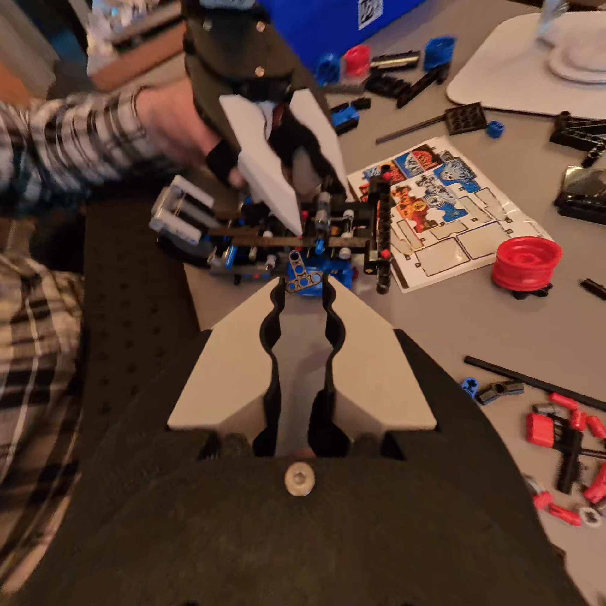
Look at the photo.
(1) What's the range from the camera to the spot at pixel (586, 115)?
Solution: 21.4 cm
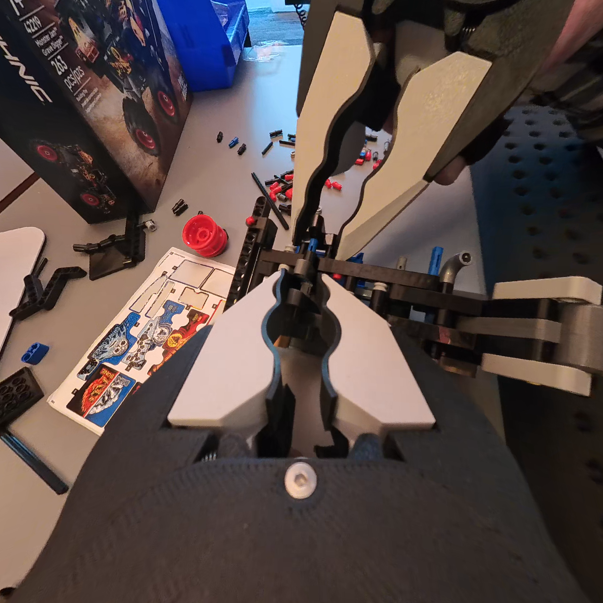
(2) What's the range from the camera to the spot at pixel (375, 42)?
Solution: 11.6 cm
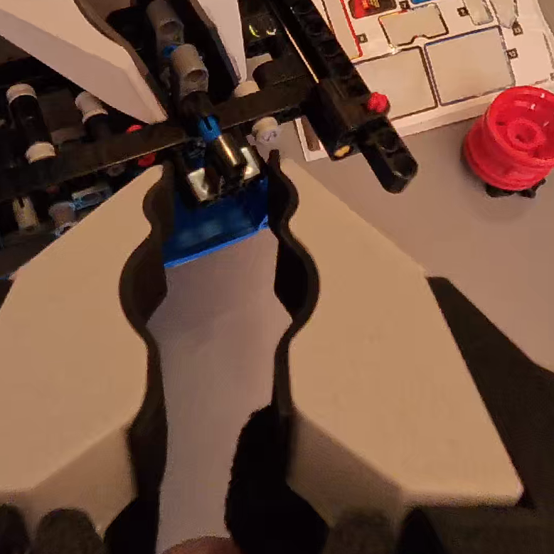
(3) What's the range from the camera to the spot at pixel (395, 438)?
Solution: 7.3 cm
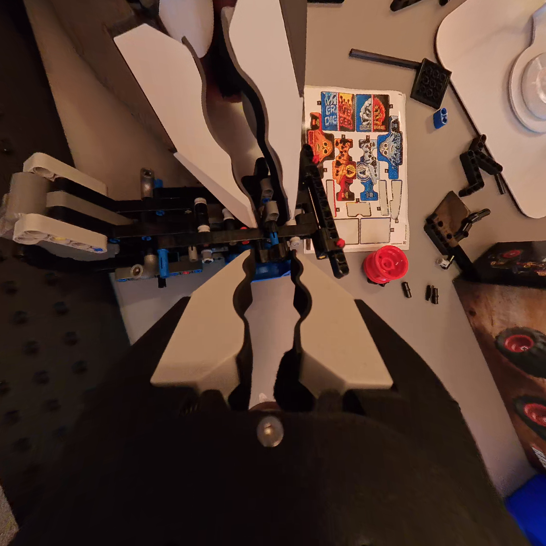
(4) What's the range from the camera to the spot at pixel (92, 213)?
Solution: 11.7 cm
